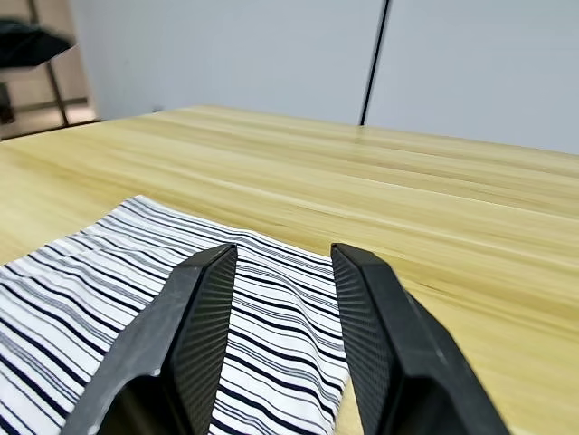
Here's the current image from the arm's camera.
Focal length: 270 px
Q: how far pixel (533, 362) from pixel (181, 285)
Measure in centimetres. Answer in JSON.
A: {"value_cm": 26}
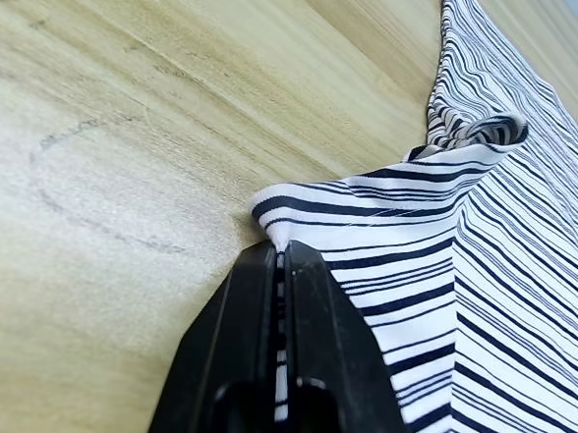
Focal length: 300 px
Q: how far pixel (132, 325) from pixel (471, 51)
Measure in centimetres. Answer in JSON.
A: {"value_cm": 28}
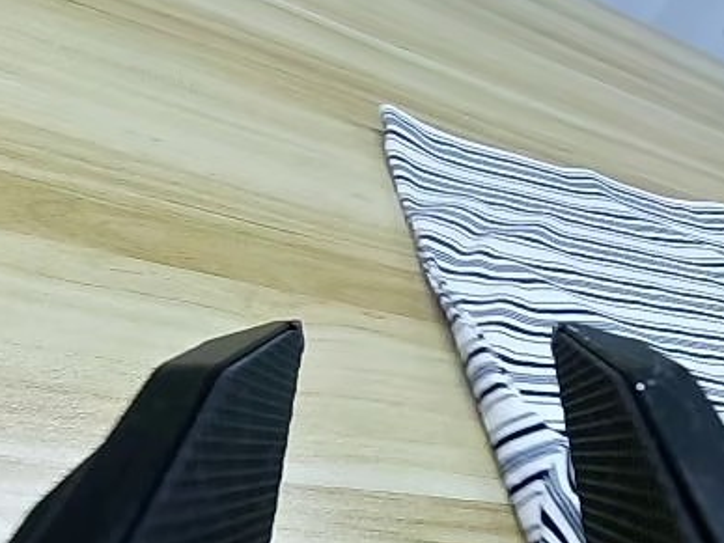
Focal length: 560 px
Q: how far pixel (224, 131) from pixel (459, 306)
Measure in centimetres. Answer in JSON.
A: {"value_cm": 14}
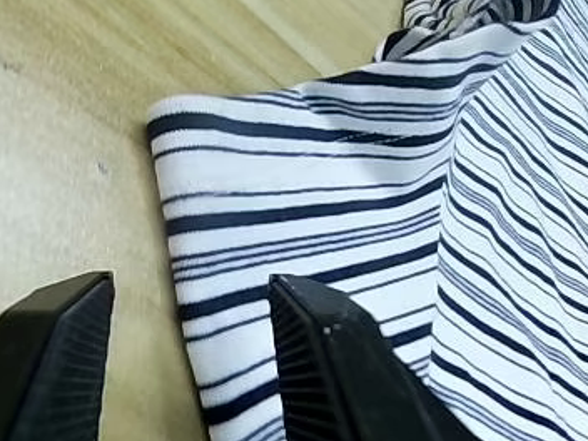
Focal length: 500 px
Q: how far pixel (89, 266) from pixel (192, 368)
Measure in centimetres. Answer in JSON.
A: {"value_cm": 3}
